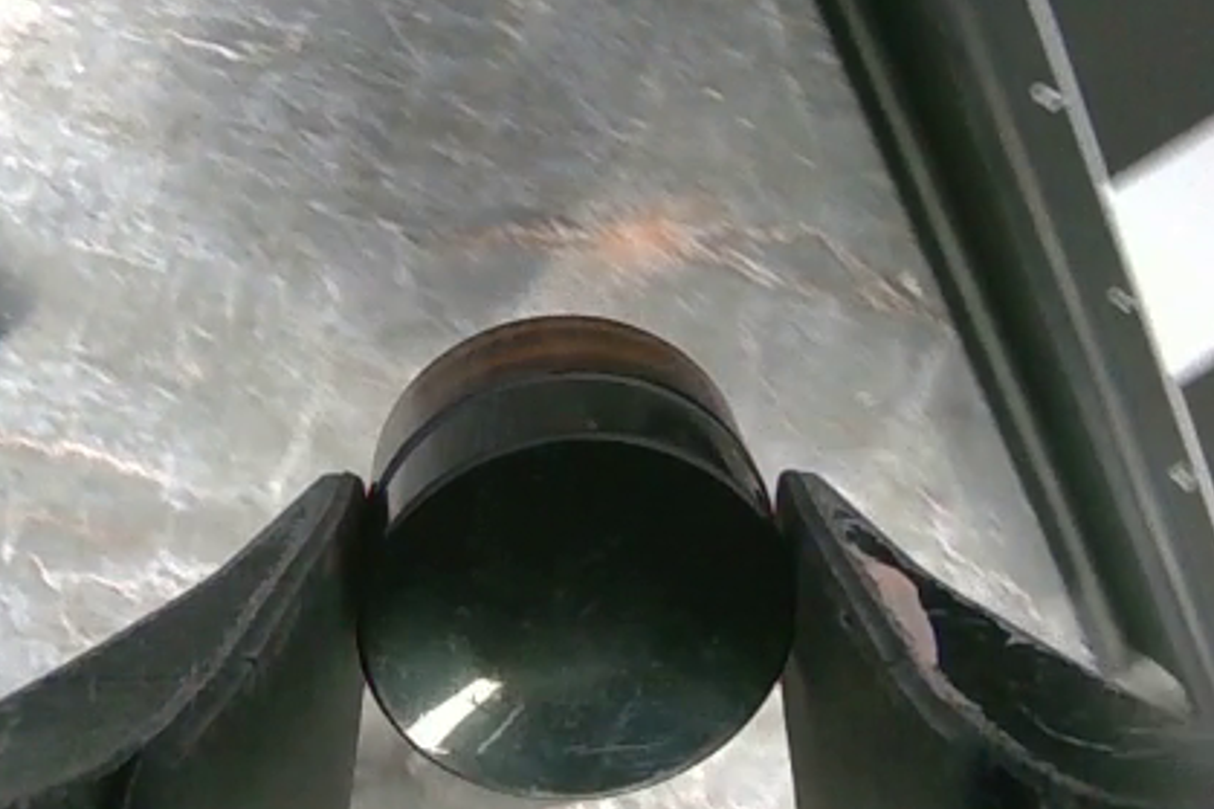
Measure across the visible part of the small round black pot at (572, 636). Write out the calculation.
Real size: about 5.2 cm
Opposite edges: (576, 317), (576, 798)
Apparent size = 798 - 317 = 481 px
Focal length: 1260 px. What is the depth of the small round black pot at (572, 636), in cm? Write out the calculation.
Depth = focal length * real size / apparent size = 1260 * 5.2 / 481 = 13.6 cm
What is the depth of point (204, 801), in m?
0.076
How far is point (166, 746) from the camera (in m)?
0.073
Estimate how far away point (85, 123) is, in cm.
18.1
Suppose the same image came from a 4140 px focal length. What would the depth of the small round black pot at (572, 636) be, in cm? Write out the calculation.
Depth = focal length * real size / apparent size = 4140 * 5.2 / 481 = 44.8 cm
